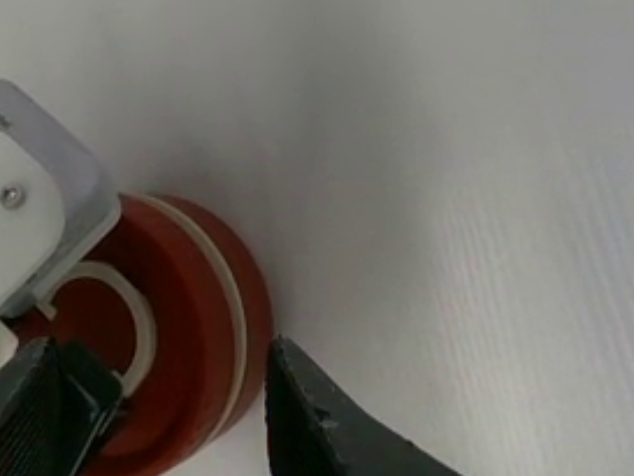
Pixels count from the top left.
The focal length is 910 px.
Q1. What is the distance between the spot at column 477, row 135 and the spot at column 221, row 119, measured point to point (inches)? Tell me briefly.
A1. About 4.2 in.

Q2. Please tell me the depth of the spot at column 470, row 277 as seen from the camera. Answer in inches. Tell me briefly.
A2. The depth is 14.3 in.

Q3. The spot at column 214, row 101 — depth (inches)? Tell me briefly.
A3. 15.5 in from the camera.

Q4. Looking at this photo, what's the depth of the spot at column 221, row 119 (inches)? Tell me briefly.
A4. It's roughly 15.4 in from the lens.

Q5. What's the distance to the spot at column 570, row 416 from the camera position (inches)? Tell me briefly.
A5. Somewhere near 14.0 in.

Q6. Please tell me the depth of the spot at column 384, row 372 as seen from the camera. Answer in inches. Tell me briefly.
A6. The camera is 14.8 in from the spot at column 384, row 372.

